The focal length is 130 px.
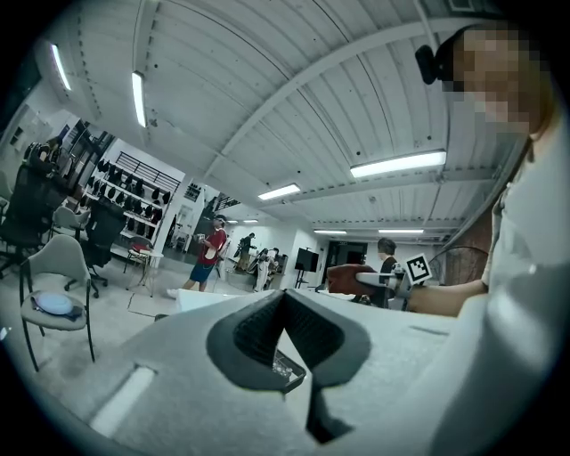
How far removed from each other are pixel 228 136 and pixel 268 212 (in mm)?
3027

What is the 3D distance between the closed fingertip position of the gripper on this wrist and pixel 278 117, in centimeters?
210.7

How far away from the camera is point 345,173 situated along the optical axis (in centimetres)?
228.5

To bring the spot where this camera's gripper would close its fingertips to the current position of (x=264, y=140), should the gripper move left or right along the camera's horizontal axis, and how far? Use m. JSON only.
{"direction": "left", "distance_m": 0.343}

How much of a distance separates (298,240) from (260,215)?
1767mm

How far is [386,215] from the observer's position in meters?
3.26

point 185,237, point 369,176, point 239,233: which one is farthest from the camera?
point 239,233

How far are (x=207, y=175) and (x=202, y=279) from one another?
2696mm

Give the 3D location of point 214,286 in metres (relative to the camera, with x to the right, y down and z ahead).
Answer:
(-1.820, 1.598, 3.096)

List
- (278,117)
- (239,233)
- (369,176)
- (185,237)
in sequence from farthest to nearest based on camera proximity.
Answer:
(239,233) → (185,237) → (369,176) → (278,117)

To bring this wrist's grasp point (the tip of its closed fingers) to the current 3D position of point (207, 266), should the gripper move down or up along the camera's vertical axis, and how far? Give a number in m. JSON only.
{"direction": "down", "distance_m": 0.665}

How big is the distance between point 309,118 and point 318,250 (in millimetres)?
4655

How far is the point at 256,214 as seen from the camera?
5107 millimetres

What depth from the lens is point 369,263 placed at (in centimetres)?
476.4

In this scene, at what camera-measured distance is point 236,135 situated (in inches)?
69.77

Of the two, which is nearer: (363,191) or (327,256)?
(363,191)

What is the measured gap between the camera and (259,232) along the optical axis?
5523mm

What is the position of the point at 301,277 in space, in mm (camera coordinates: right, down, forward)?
(620, 1872, 4593)

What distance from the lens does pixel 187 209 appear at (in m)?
5.05

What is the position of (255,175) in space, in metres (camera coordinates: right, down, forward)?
(-0.671, -1.147, 2.978)

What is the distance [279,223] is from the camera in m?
5.15

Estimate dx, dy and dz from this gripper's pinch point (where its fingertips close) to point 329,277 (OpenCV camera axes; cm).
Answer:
(11.8, 9.0, 23.4)

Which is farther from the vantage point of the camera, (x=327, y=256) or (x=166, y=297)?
(x=327, y=256)

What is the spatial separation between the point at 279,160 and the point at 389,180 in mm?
2090

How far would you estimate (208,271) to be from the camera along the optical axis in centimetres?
213.4

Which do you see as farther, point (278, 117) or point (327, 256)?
point (327, 256)

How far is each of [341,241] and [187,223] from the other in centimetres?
646.6
